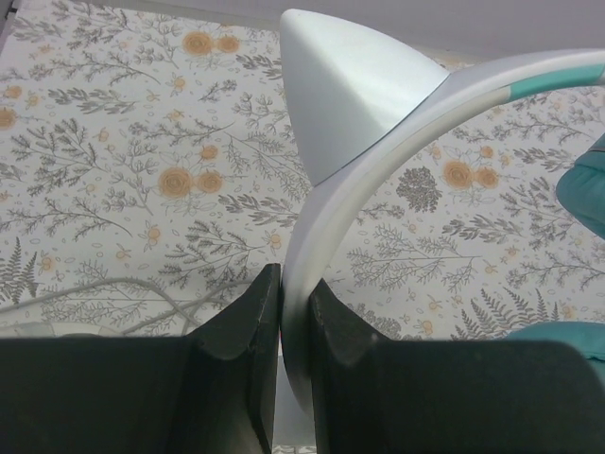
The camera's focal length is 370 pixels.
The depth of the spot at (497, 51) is 21.4 inches.
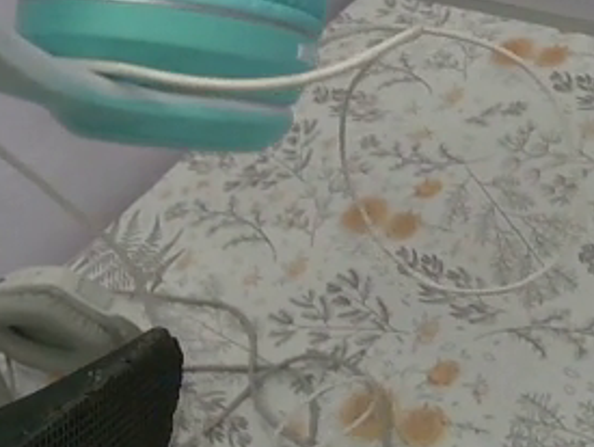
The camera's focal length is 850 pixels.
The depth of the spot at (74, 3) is 8.3 inches.
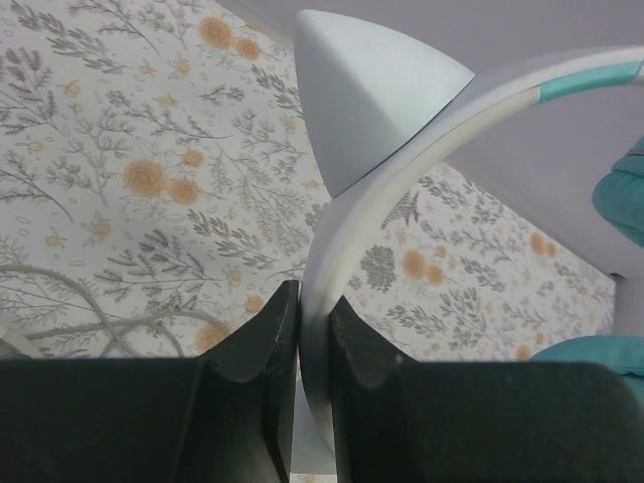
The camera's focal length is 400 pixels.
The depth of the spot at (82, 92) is 15.3 inches.
